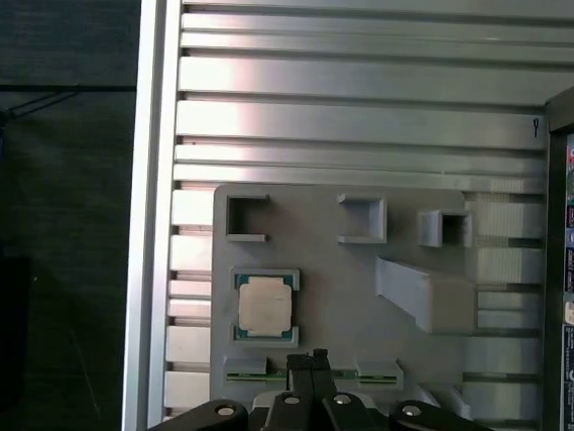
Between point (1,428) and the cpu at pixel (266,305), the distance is fifty-two inches.
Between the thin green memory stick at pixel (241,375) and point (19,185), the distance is forty-eight inches.
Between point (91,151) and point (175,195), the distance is forty inches.
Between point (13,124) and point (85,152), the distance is ten inches.
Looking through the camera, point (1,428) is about forty-six inches away.
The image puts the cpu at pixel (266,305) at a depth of thirteen inches.
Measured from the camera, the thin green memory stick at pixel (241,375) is thirteen inches away.
